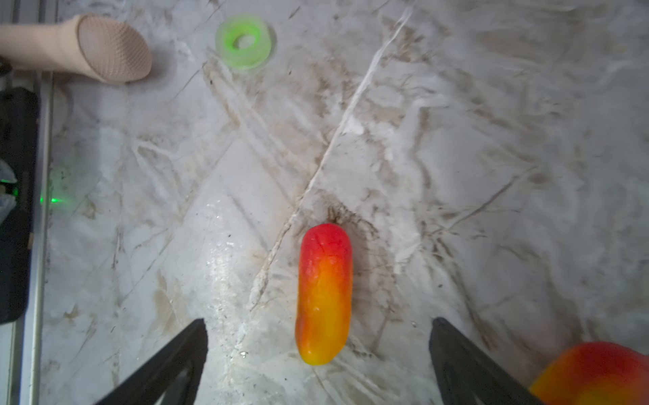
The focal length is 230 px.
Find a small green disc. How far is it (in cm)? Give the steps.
Position in the image: (242, 28)
Edges: (217, 50), (269, 34)
Span in pixels = √((269 − 217)² + (50 − 34)²) = 54 px
Physical span ≈ 5.3 cm
Depth = focal length × physical span ÷ span in pixels = 230 × 5.3 ÷ 54 = 22.6 cm
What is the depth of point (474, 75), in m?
0.20
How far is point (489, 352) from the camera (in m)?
0.16
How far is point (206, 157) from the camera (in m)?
0.20
